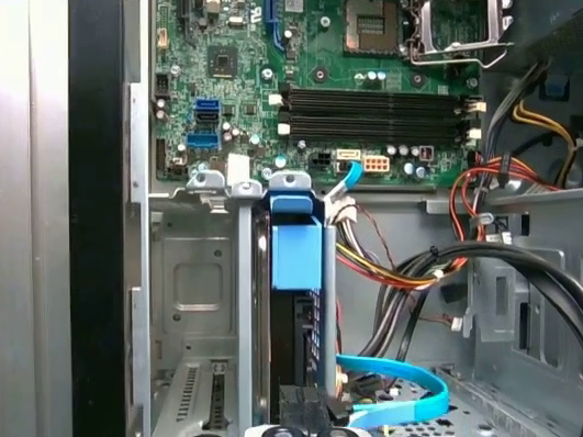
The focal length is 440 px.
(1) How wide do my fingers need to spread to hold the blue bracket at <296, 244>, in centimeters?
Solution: 2.1 centimeters
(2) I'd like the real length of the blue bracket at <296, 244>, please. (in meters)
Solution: 0.039 meters
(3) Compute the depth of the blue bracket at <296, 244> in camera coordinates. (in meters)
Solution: 0.180 meters
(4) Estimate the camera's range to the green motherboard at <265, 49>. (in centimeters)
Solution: 32.0 centimeters
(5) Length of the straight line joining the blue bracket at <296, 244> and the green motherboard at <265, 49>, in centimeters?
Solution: 19.9 centimeters
